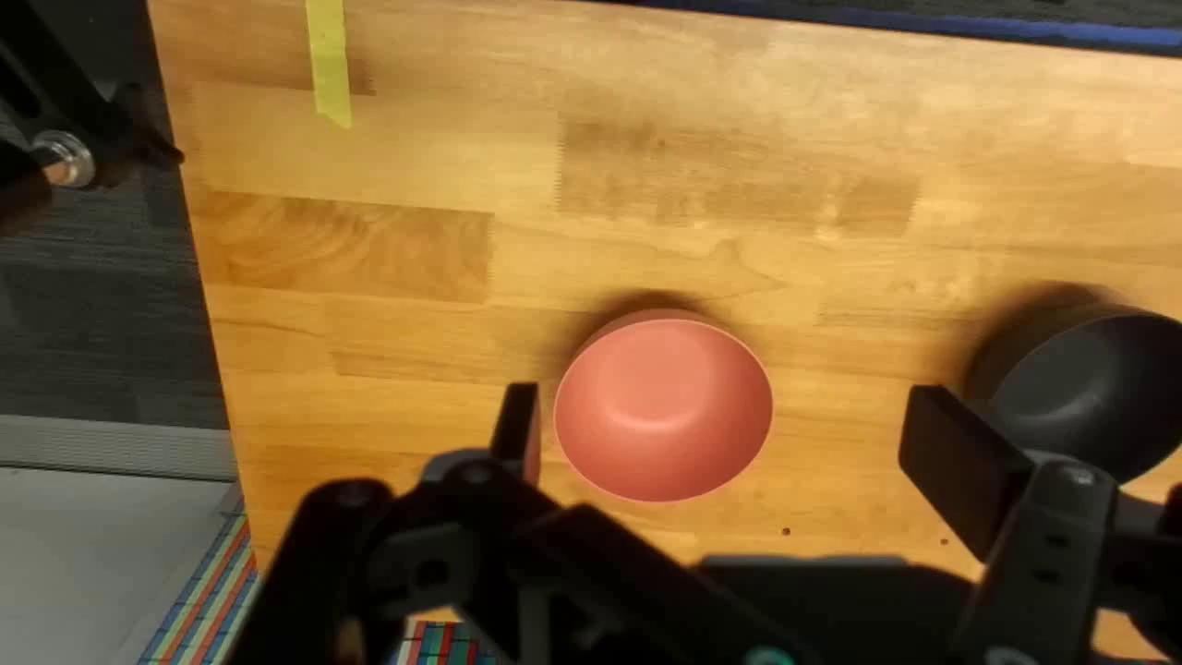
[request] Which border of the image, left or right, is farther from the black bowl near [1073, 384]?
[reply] left
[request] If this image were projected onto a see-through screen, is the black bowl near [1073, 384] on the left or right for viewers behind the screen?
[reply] left
